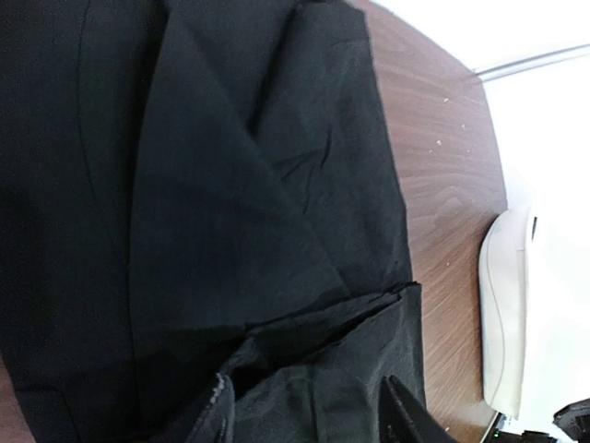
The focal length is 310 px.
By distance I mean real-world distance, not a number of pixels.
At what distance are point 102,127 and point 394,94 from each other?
0.249 m

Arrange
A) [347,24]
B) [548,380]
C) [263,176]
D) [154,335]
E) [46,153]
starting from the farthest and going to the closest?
[548,380]
[347,24]
[263,176]
[154,335]
[46,153]

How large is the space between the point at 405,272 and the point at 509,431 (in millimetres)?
551

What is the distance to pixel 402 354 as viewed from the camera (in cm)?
21.9

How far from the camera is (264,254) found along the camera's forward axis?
140mm

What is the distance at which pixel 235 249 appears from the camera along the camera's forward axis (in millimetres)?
131

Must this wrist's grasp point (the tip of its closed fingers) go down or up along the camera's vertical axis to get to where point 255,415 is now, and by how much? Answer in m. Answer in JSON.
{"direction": "down", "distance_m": 0.036}

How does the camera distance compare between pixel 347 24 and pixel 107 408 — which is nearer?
pixel 107 408

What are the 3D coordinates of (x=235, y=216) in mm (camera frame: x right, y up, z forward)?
(-29, 6, 131)

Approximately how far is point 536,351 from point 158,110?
0.746 m

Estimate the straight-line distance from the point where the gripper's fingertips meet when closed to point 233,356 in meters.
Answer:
0.042

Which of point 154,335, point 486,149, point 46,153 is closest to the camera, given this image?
point 46,153

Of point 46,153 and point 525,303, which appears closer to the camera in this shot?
point 46,153

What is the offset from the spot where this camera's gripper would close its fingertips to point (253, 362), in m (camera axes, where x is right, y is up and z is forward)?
(-0.024, -0.007, 0.040)

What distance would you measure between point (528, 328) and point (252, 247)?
1.223 ft

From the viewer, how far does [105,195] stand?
9.7 centimetres

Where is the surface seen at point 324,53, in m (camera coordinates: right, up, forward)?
(0.014, 0.112, 0.176)

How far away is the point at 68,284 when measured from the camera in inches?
3.49

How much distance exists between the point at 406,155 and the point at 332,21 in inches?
5.28

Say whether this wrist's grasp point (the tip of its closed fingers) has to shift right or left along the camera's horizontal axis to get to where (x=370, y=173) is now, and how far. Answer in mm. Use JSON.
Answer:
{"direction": "right", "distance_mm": 46}

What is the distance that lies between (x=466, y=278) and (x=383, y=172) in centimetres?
21.5

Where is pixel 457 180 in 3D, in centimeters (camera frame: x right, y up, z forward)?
(19.1, 6.2, 34.7)

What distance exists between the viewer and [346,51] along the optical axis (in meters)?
0.194

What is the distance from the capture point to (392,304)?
0.194 metres

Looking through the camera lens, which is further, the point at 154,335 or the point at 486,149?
the point at 486,149

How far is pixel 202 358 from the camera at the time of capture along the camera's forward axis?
0.119 meters

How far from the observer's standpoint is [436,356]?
288 mm
